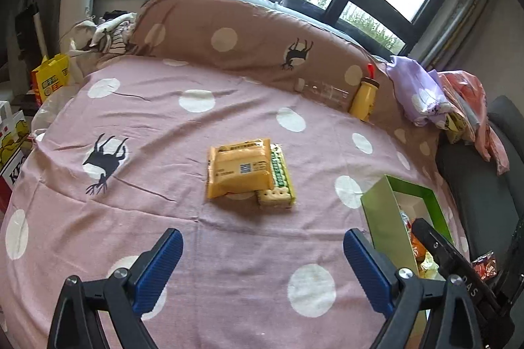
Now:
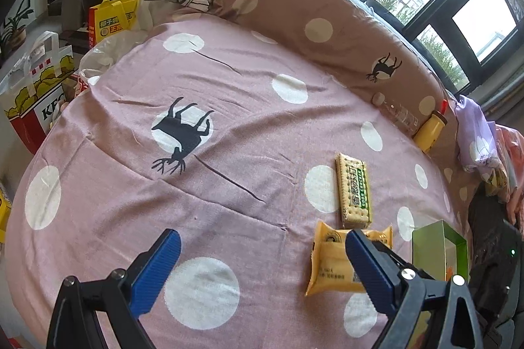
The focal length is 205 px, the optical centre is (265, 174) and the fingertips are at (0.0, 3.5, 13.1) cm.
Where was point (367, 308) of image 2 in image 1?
[319, 284]
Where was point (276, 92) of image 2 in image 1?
[182, 107]
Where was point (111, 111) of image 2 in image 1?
[53, 157]
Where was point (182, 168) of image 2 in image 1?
[104, 188]
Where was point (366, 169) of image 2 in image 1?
[282, 150]
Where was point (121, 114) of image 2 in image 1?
[60, 158]
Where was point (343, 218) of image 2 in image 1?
[259, 200]
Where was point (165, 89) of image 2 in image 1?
[90, 130]
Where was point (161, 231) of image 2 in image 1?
[96, 240]
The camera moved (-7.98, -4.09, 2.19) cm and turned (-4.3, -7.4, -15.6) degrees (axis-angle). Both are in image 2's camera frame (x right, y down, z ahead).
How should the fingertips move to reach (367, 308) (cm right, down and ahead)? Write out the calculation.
Match in image 1: (319, 284)
Lens distortion: too large to triangulate
Estimated depth ≈ 20.6 cm
Right of the camera ≈ 13.7 cm
Down from the camera ≈ 18.1 cm
From the fingertips = (right, down, depth) - fingertips = (13.7, 18.1, 20.6) - (0.0, 3.5, 13.1) = (13.7, 14.6, 7.5) cm
Would closing now pinch that exact spot? no
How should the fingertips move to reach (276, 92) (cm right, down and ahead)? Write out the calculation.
Match in image 1: (182, 107)
Lens distortion: too large to triangulate
Estimated depth ≈ 30.2 cm
Right of the camera ≈ 1.6 cm
Down from the camera ≈ -12.8 cm
From the fingertips = (right, down, depth) - fingertips = (1.6, -12.8, 30.2) - (0.0, 3.5, 13.1) = (1.6, -16.3, 17.1) cm
Would closing now pinch that exact spot? no
